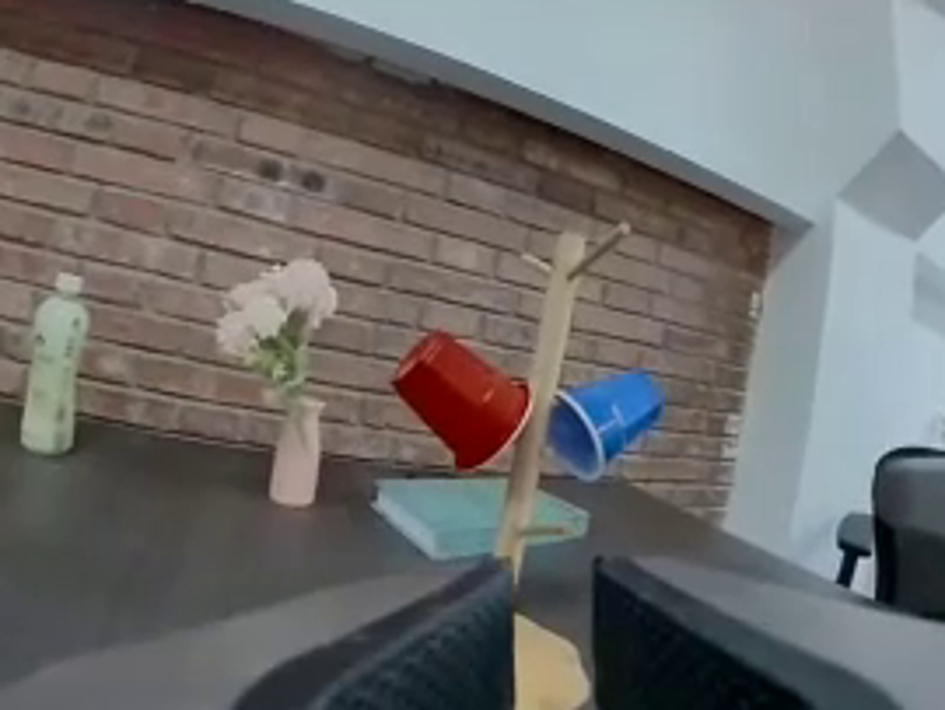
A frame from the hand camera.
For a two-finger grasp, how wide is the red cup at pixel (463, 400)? Around 2.1 in across.
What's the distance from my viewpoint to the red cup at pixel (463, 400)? The camera is 12.9 in from the red cup at pixel (463, 400).
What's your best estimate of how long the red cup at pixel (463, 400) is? It comes to about 3.4 in.
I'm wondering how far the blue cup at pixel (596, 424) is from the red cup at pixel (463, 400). It's about 4.0 in.
